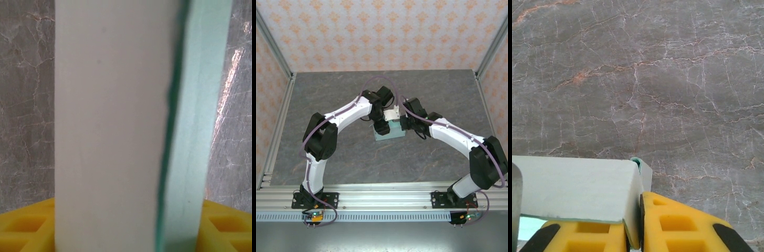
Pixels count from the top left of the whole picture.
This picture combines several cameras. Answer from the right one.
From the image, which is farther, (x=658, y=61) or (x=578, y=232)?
(x=658, y=61)

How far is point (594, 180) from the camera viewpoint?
3.24 inches

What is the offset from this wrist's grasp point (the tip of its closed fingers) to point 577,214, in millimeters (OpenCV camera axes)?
(-19, -4, -25)

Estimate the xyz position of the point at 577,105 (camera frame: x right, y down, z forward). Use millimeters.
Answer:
(-65, -22, 217)

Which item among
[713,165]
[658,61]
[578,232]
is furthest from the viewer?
[658,61]

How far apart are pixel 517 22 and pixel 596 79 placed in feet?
0.42

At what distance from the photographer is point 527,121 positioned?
0.721 feet

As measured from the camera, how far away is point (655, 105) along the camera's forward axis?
0.21m

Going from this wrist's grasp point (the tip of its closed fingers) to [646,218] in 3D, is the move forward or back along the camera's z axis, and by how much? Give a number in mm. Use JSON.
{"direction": "back", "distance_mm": 26}

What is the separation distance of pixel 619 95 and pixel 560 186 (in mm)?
146

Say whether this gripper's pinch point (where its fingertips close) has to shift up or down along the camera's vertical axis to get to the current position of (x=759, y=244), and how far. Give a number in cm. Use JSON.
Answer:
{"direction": "down", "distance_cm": 6.8}

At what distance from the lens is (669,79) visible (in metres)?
0.21

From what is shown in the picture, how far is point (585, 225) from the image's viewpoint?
0.07 m

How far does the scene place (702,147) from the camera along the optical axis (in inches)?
7.78

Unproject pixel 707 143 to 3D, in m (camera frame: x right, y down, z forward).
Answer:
(0.067, 0.016, 0.198)

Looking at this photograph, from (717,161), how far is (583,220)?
156mm

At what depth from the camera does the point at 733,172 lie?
0.626ft

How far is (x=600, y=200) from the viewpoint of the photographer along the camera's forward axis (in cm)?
7.3

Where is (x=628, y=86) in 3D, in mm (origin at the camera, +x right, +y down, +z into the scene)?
(-10, -41, 215)

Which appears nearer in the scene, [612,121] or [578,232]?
[578,232]

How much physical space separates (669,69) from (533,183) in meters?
0.17

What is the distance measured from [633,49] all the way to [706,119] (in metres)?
0.11

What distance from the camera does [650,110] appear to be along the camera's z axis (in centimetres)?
20.9

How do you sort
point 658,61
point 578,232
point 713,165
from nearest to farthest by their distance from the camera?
1. point 578,232
2. point 713,165
3. point 658,61

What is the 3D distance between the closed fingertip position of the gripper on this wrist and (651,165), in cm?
10.6

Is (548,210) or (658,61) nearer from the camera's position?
(548,210)

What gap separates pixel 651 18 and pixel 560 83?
12.5cm
